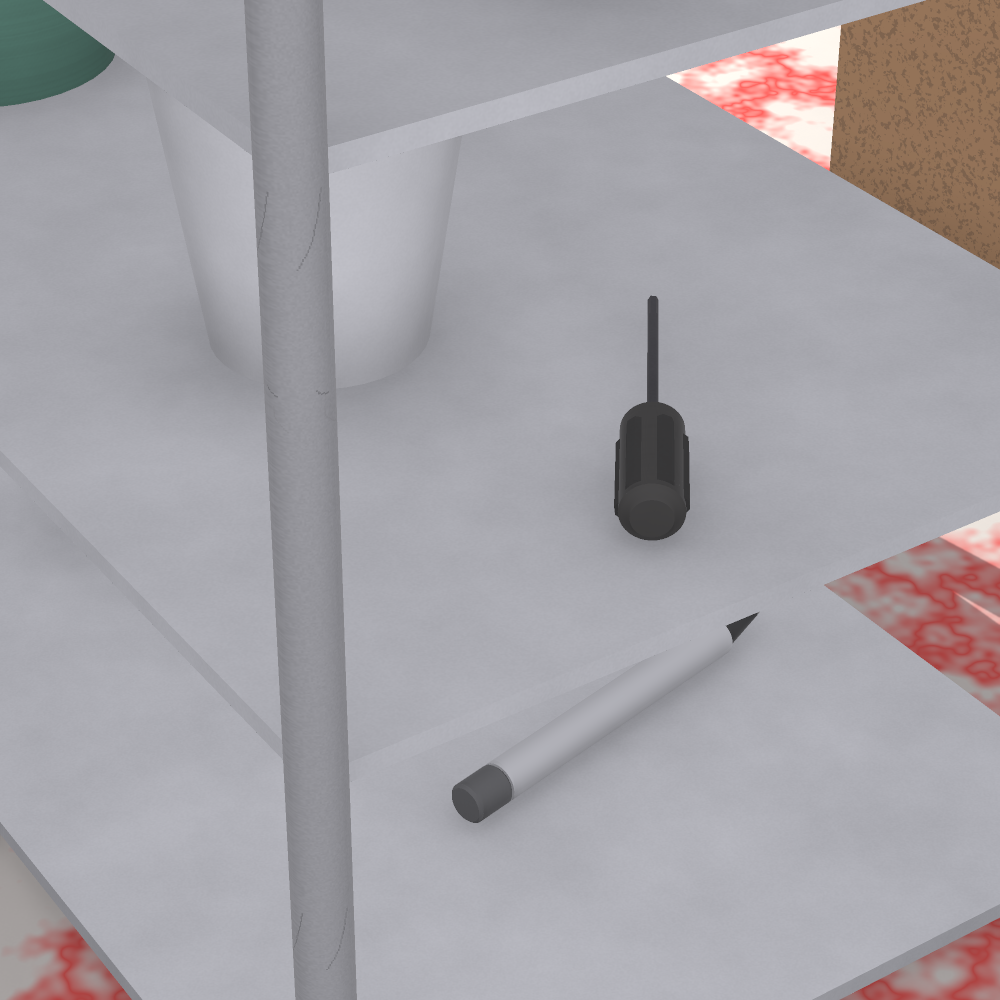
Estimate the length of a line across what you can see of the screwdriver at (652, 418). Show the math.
Real size ≈ 1.6 cm
Endpoints: (622, 418), (682, 418)
Apparent size = 682 - 622 = 60 px
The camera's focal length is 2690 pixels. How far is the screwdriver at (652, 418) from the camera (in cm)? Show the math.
Depth = focal length × real size / apparent size = 2690 × 1.6 / 60 = 71.7 cm
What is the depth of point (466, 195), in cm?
84.5
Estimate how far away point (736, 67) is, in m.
1.31
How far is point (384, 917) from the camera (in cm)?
79.3
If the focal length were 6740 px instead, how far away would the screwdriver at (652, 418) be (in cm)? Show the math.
Depth = focal length × real size / apparent size = 6740 × 1.6 / 60 = 179.7 cm
